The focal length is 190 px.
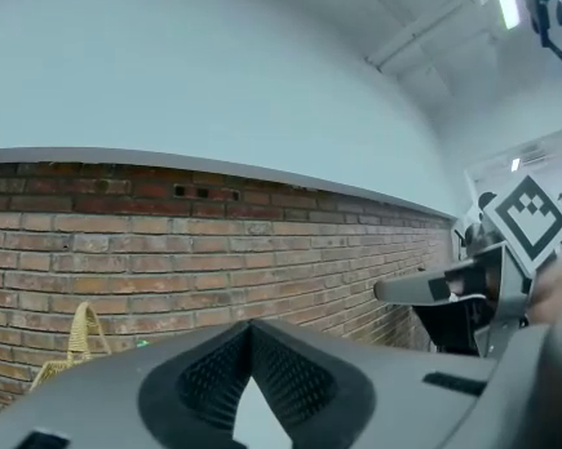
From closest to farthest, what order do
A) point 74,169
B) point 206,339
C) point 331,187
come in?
1. point 206,339
2. point 74,169
3. point 331,187

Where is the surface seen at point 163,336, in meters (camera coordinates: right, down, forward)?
(-0.332, 0.333, 0.459)

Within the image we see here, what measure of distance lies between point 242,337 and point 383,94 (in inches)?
77.52

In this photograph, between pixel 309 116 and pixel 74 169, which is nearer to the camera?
pixel 74 169

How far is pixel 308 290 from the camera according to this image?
30.74 inches

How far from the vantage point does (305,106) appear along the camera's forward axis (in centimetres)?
77.3

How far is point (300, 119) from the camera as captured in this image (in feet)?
2.41

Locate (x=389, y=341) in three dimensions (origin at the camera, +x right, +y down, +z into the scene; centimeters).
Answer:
(71.1, 73.1, 108.9)

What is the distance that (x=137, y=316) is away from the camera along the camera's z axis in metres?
0.43

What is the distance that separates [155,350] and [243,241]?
1.977 ft

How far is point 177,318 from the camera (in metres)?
0.49

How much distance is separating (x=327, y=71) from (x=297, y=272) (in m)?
1.12

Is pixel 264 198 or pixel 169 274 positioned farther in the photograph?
pixel 264 198

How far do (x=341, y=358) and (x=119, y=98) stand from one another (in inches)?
26.67

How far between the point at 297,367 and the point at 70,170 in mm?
733

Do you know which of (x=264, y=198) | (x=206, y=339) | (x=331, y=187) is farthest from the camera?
(x=331, y=187)

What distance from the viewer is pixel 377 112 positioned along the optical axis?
1.22m

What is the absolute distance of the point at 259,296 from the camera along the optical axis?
0.66 m

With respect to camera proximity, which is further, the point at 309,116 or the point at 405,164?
the point at 405,164

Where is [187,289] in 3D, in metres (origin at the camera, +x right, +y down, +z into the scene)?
(-0.276, 0.200, 0.529)

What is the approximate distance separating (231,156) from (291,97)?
43.3cm

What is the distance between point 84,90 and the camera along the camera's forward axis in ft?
1.01

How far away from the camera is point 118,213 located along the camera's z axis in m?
0.45
